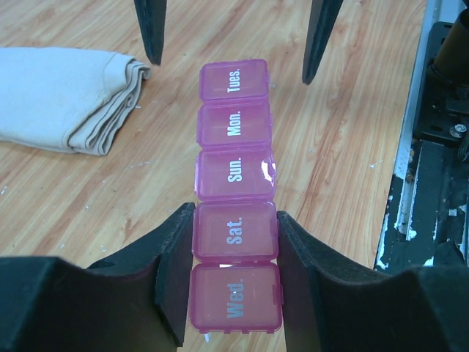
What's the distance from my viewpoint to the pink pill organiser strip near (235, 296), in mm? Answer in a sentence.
The pink pill organiser strip near (235, 296) appears at a camera distance of 119 millimetres.

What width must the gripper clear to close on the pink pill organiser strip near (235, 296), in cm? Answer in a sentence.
A gripper closing on the pink pill organiser strip near (235, 296) needs an opening of about 3.7 centimetres.

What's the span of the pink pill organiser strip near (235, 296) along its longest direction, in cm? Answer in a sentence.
At full length, the pink pill organiser strip near (235, 296) measures close to 13.9 centimetres.

